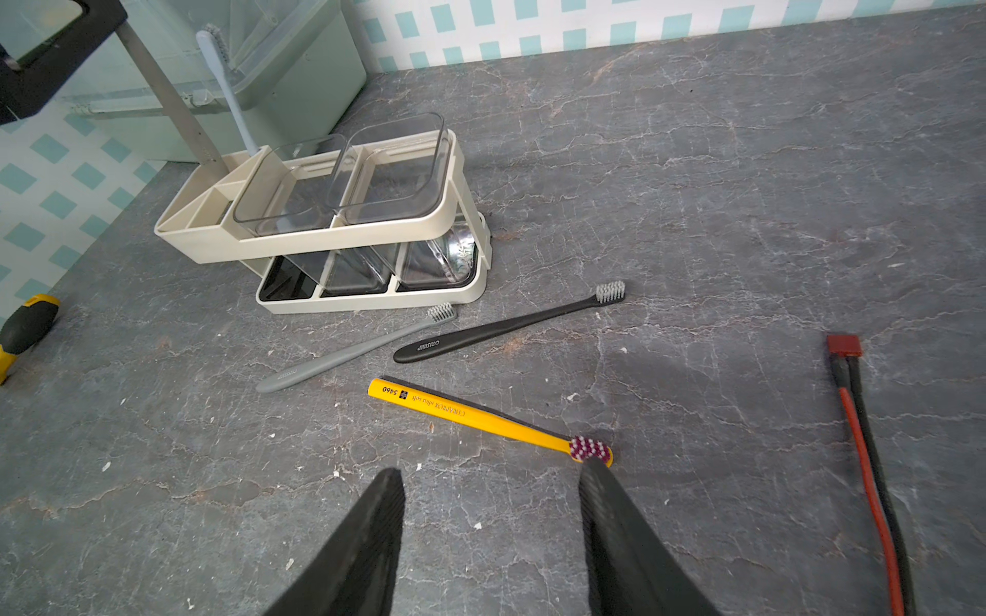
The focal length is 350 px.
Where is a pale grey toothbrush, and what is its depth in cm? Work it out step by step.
Pixel: (289, 377)
Edge pixels: (256, 389), (453, 308)
Span in pixels = √((453 - 256)² + (389 - 308)²) = 213 px
Real span ≈ 18.7 cm
Depth = focal length × real span / span in pixels = 350 × 18.7 / 213 = 30.7 cm
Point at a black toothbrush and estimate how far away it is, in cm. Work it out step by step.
Pixel: (611, 291)
Edge pixels: (393, 357), (624, 289)
Span in pixels = √((624 - 393)² + (357 - 289)²) = 241 px
Real span ≈ 18.5 cm
Depth = focal length × real span / span in pixels = 350 × 18.5 / 241 = 26.9 cm
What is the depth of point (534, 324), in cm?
26.8
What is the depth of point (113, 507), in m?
0.285
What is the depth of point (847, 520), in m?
0.172
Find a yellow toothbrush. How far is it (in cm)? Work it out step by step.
Pixel: (405, 396)
Edge pixels: (368, 387), (613, 458)
Span in pixels = √((613 - 368)² + (458 - 387)²) = 255 px
Real span ≈ 17.9 cm
Depth = focal length × real span / span in pixels = 350 × 17.9 / 255 = 24.6 cm
